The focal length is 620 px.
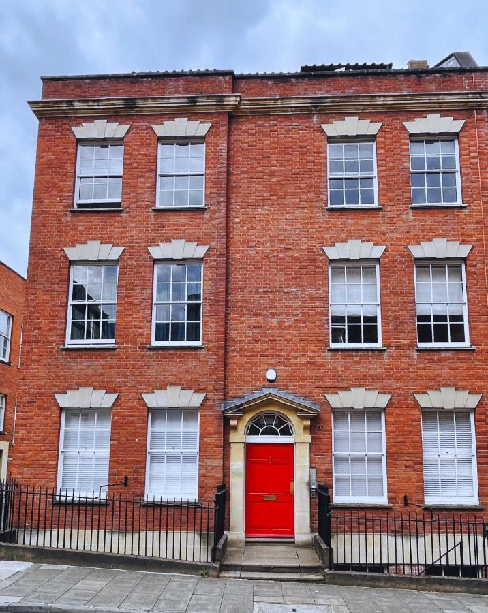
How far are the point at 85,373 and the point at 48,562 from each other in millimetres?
4347

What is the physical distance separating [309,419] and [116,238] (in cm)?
624

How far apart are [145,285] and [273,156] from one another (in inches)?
175

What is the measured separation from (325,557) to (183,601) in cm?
303

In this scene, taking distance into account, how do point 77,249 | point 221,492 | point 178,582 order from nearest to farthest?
1. point 178,582
2. point 221,492
3. point 77,249

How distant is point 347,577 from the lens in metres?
10.7

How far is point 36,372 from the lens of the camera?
14219 millimetres

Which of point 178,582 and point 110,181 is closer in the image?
point 178,582

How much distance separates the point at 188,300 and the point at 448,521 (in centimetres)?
739

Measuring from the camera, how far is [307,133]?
1513cm

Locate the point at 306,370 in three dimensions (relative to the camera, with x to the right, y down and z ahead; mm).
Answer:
(1411, 1458, 13922)

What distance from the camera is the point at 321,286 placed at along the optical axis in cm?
1433

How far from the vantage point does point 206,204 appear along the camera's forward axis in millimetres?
14750

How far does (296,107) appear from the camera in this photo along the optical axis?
15.1 metres

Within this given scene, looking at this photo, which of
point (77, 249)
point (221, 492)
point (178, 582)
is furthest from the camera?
point (77, 249)

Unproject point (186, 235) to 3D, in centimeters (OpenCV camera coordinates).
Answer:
(-137, -170, 1466)

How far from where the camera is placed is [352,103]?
1498cm

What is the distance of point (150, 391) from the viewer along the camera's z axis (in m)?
13.9

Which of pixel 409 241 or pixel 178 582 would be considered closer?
pixel 178 582

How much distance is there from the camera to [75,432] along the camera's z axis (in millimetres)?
14039

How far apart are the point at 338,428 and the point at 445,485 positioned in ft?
8.44

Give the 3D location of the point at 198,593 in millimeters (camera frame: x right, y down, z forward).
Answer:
(-727, 4608, 9867)

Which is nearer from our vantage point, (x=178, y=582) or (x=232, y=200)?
(x=178, y=582)
